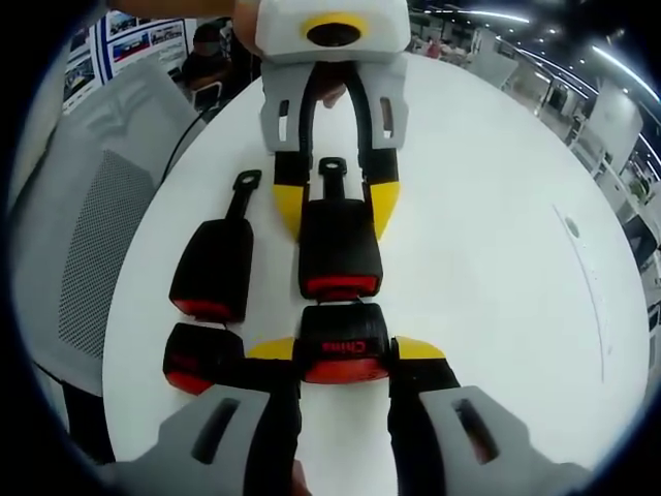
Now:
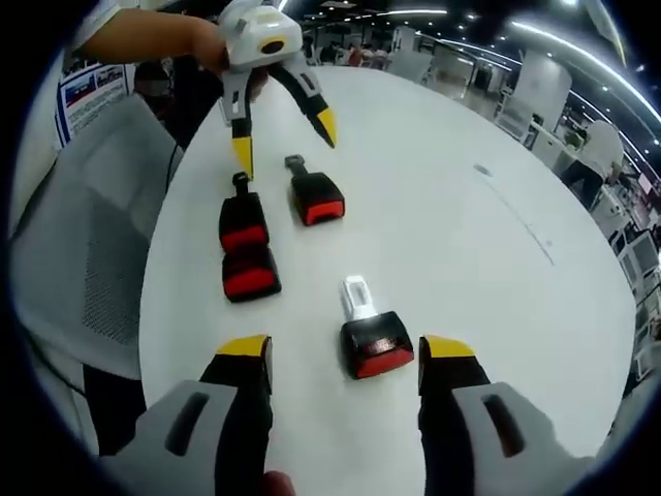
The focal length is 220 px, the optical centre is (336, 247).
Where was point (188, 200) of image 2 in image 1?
[179, 202]
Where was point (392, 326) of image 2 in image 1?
moved
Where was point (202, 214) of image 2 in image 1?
[185, 229]
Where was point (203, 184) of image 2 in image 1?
[203, 180]
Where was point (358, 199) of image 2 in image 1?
[412, 258]
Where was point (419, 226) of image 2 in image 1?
[488, 325]
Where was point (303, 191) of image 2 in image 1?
[314, 240]
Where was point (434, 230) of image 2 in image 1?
[504, 334]
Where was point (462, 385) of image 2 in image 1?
on the gripper
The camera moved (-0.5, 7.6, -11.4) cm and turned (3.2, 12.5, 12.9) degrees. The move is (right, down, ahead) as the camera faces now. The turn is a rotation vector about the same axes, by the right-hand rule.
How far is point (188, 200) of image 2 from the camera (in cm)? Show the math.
In image 1: (179, 202)
Lens distortion: too large to triangulate
Estimated depth ≈ 27.7 cm
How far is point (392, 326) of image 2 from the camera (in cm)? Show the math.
In image 1: it moved, so can't triangulate
Estimated depth ≈ 16.4 cm
